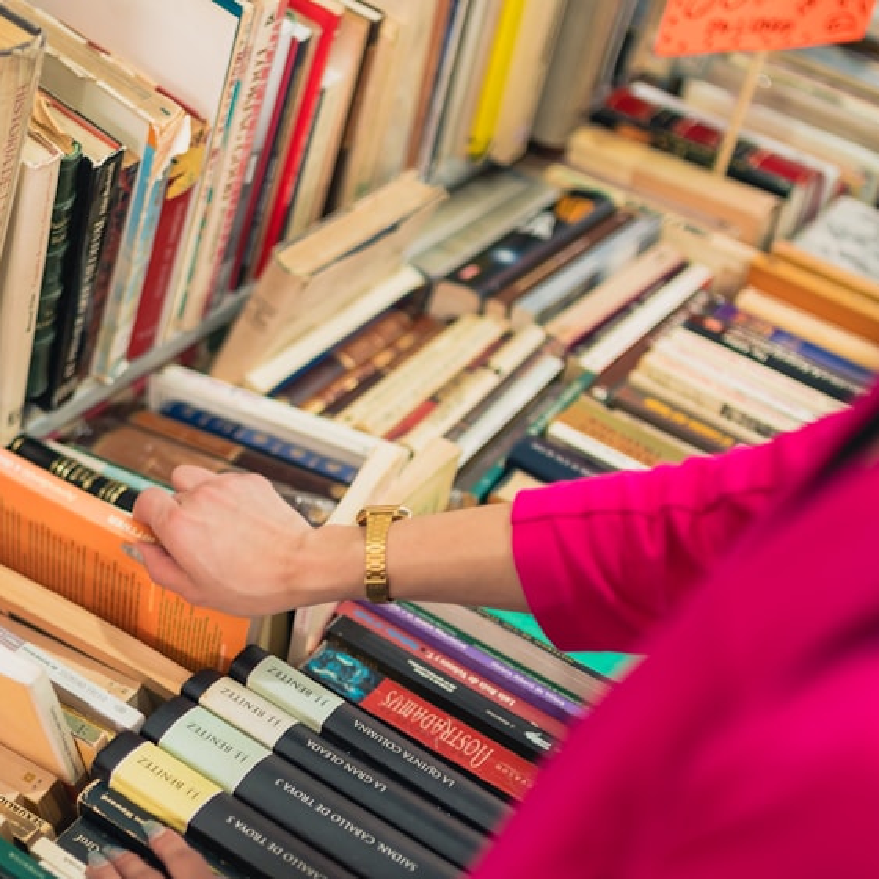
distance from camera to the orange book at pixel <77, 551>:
115.8 cm
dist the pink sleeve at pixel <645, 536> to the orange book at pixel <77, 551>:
31.3 cm
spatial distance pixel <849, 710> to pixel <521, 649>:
55.0 cm
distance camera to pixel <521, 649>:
119.1 cm
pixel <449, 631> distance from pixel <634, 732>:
47.3 cm
